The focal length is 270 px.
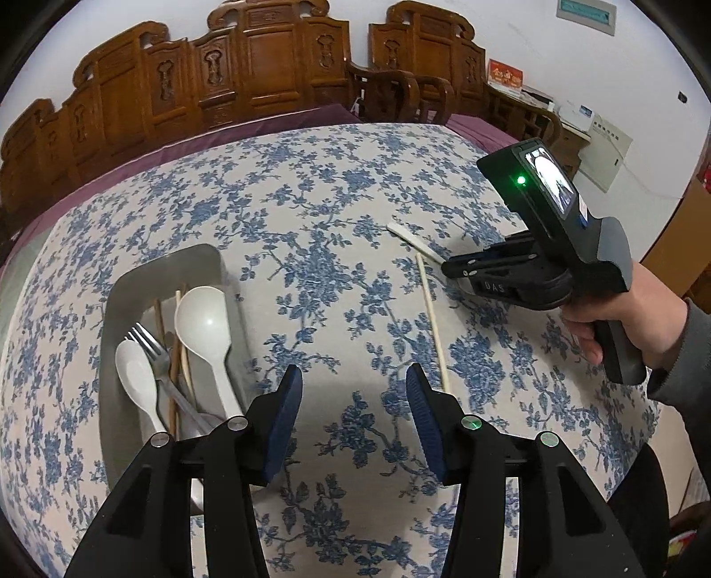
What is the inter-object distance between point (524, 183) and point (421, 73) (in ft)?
4.549

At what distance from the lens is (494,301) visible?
0.263m

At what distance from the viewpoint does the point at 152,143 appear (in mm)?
789

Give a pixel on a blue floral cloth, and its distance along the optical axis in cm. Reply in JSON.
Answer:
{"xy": [310, 200], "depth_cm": 34.6}

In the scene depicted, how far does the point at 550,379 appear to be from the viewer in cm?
21.0

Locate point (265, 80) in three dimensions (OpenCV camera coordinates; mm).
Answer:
(-379, -942, 827)

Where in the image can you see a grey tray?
(119, 284)

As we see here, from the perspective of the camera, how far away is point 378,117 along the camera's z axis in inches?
31.15

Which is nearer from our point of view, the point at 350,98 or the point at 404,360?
the point at 404,360

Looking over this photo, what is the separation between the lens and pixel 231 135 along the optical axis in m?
0.798

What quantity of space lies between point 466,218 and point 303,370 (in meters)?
0.294

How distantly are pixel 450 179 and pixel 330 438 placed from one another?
1.393ft

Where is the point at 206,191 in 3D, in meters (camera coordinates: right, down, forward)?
(-0.235, -0.176, 0.362)

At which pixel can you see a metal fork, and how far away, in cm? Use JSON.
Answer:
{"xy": [153, 349], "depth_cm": 19.1}

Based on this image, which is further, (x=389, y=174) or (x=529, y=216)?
(x=389, y=174)

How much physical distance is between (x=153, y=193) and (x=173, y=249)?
8.27 inches

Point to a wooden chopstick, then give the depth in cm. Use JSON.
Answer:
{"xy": [433, 324], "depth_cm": 23.8}

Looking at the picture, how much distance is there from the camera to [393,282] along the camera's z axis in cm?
26.9

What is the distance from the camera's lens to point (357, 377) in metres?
0.210

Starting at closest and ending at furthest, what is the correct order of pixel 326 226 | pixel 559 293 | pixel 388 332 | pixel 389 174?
pixel 559 293, pixel 388 332, pixel 326 226, pixel 389 174

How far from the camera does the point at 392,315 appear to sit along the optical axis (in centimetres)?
24.6
